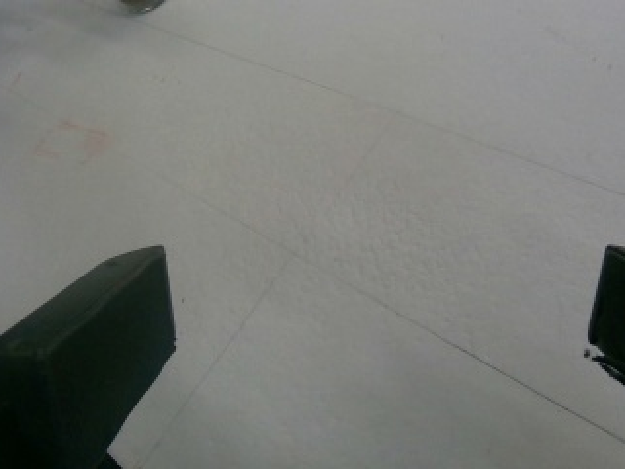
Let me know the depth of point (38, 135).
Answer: Point (38, 135) sits about 11.0 in away.
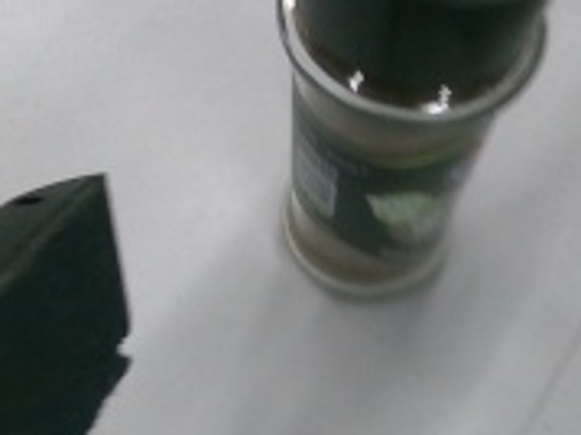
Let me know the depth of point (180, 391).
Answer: Point (180, 391) sits about 6.3 in away.
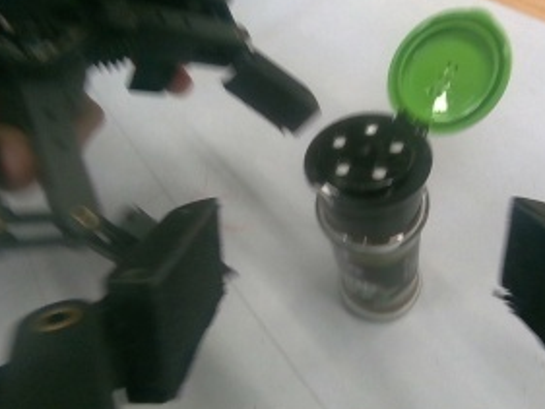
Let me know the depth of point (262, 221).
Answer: Point (262, 221) sits about 10.0 in away.
